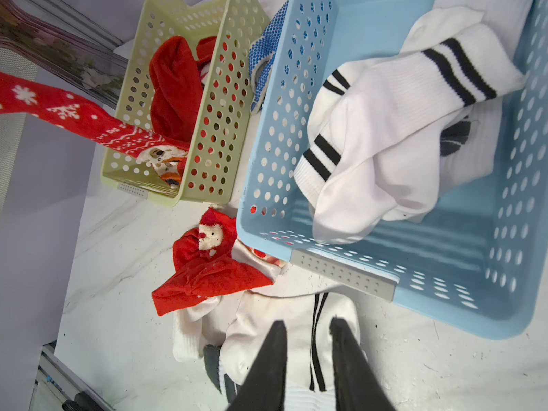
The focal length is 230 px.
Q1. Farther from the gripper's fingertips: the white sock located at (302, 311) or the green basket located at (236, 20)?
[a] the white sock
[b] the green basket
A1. [b]

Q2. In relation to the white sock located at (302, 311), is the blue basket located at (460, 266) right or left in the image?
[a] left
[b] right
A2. [b]

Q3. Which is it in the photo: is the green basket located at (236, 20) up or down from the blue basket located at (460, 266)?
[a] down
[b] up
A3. [b]

